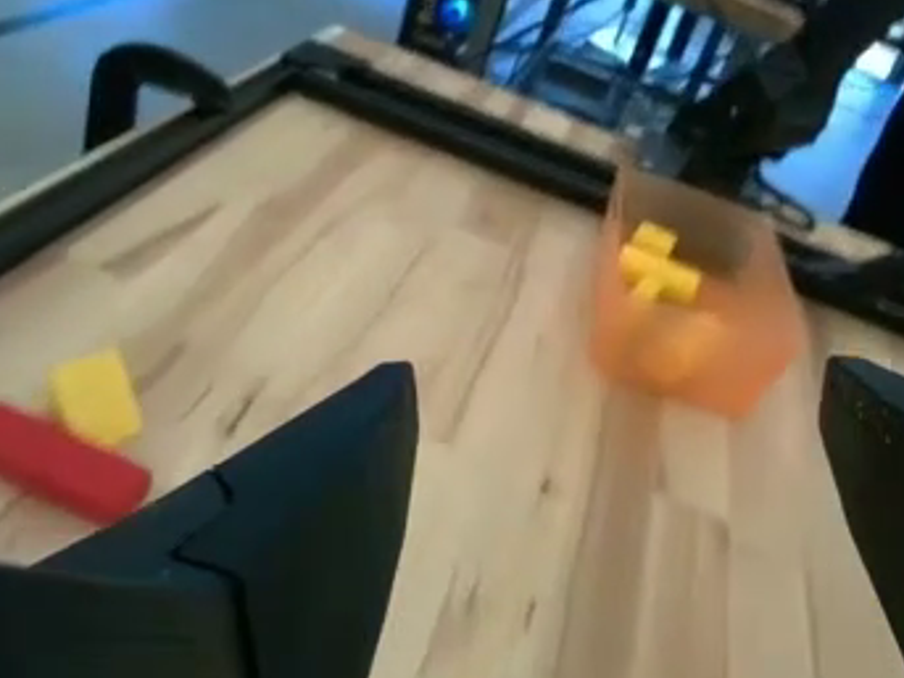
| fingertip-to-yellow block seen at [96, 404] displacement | 21 cm to the left, 14 cm down and 23 cm forward |
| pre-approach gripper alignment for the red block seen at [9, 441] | 23 cm to the left and 13 cm down |
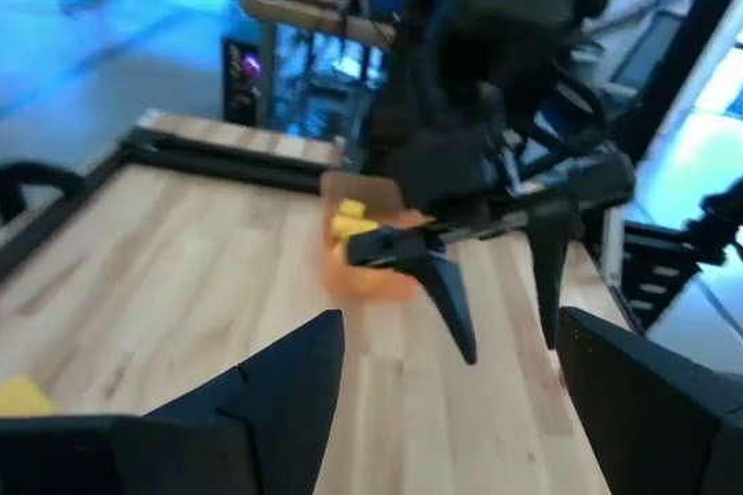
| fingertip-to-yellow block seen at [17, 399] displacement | 31 cm to the left, 17 cm down and 18 cm forward |
